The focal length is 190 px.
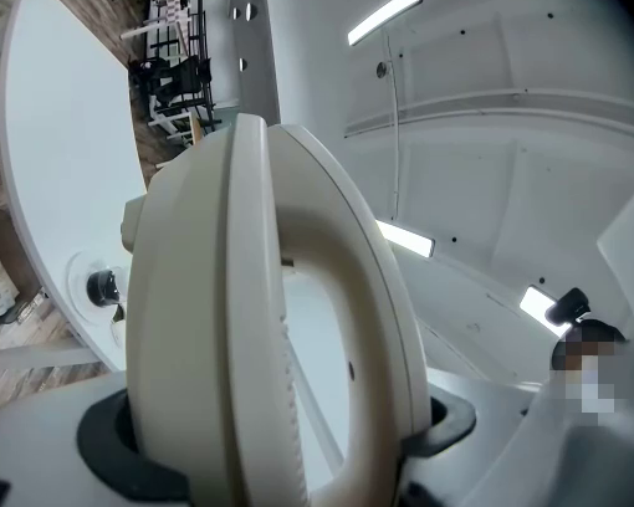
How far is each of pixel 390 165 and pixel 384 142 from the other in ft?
1.24

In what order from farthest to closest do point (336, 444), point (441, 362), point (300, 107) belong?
point (300, 107) > point (441, 362) > point (336, 444)

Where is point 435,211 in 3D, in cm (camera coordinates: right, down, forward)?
(148.3, -53.6, 220.6)

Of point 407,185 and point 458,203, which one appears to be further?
point 407,185

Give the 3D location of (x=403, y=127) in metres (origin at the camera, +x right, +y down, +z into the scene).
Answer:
(1.202, -1.716, 2.282)

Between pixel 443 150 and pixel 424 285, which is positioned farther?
pixel 424 285

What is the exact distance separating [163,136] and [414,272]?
15.603ft

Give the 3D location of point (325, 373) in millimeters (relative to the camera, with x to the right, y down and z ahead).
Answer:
(131, 1418, 1980)

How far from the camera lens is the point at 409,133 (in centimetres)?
223.4

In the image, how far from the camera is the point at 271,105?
5558 millimetres

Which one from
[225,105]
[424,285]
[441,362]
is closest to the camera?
[441,362]

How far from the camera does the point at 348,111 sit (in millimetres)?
3195

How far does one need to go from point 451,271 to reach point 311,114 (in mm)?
3197

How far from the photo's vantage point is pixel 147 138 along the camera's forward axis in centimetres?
186.3

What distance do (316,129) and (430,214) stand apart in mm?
2342

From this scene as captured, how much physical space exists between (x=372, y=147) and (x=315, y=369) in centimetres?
335.3

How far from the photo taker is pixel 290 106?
9.012 ft

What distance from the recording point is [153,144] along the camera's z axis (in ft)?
6.81

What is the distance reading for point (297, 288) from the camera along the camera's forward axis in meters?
3.59

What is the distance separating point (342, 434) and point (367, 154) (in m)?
3.80

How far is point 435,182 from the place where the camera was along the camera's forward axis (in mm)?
2123

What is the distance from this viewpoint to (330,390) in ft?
5.82

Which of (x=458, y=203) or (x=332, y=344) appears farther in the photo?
(x=332, y=344)
